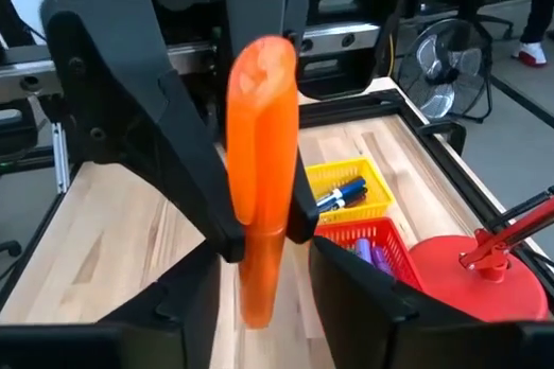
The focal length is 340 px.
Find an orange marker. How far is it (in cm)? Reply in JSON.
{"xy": [263, 122], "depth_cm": 6.0}
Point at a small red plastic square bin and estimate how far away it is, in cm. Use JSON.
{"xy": [376, 229], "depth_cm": 46.1}
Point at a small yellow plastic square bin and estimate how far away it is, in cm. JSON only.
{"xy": [329, 175], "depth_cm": 56.4}
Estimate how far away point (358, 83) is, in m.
0.17
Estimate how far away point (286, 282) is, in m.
0.47
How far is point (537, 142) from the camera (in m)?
1.86
